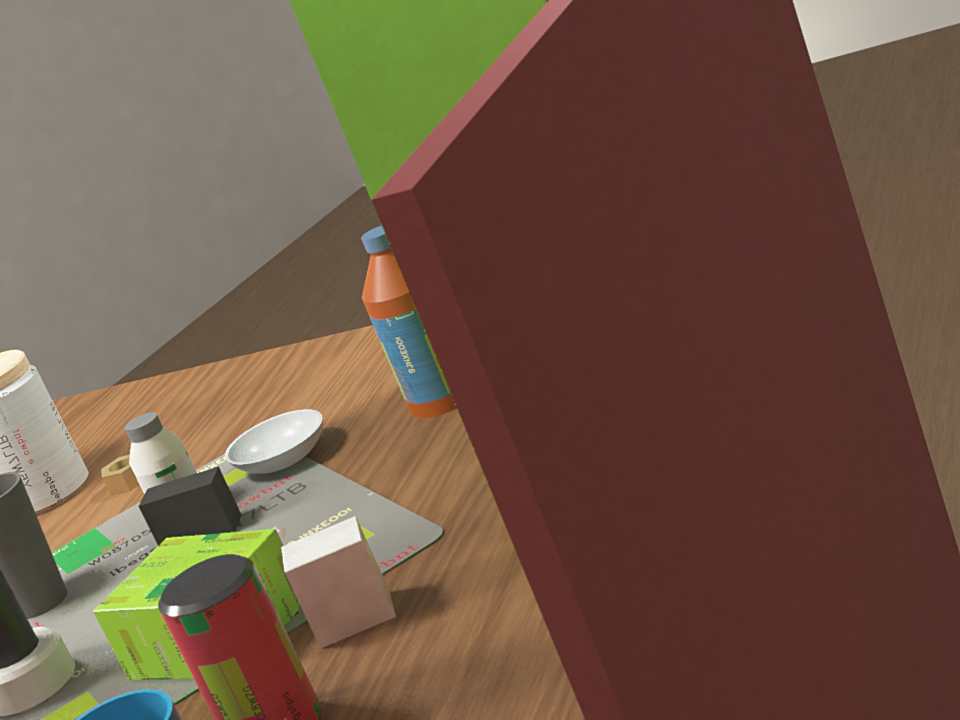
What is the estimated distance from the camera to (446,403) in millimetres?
1521

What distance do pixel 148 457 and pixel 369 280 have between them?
24.4cm

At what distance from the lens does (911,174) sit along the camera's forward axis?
4344mm

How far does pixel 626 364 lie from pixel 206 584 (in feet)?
1.061

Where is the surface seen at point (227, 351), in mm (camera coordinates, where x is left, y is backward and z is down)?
(746, -5067, -25)

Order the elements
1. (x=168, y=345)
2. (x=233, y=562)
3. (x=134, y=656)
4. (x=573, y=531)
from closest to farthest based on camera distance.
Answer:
(x=573, y=531) < (x=233, y=562) < (x=134, y=656) < (x=168, y=345)

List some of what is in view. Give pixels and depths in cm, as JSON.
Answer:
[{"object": "nut", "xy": [119, 476], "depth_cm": 162.9}, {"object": "bowl", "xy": [276, 442], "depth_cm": 158.5}]

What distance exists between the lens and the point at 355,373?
5.580 feet

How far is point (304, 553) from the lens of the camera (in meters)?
1.208

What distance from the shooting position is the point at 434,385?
1514mm

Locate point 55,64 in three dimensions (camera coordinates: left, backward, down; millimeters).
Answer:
(1264, -5110, -880)

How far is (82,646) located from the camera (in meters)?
1.357

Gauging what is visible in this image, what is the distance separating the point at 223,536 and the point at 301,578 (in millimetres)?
115

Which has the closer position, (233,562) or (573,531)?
(573,531)

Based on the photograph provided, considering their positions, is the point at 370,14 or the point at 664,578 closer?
the point at 664,578

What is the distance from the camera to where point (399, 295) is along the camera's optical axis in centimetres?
148.3

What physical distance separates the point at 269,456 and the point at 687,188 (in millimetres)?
592

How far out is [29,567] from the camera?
4.674ft
